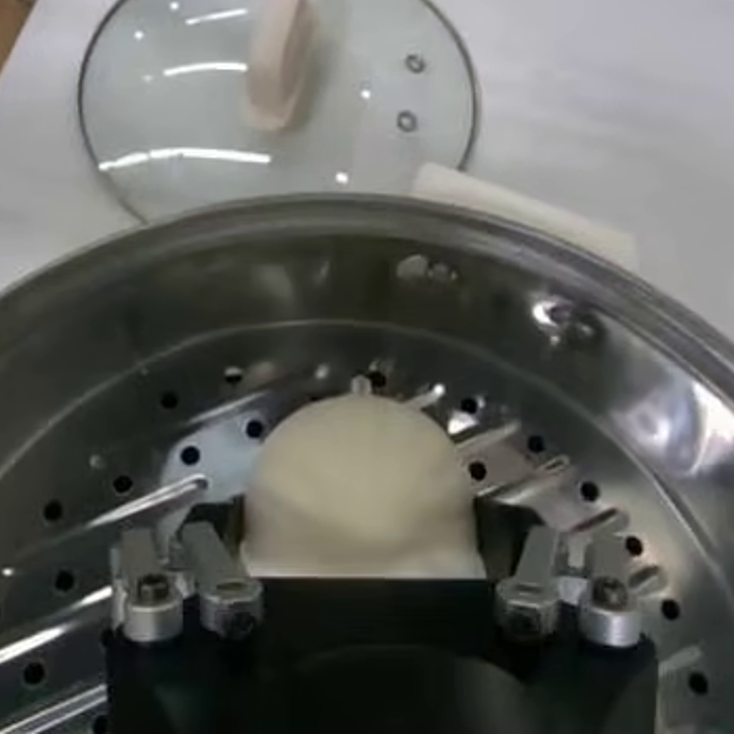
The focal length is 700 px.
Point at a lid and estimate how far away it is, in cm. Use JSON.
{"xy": [198, 93], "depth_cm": 49.7}
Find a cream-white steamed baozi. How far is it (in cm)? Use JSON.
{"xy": [352, 465], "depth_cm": 23.6}
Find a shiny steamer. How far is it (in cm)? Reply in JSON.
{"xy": [697, 434], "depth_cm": 20.9}
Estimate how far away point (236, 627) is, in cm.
14.7
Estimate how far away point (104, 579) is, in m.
0.229
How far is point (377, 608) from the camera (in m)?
0.157
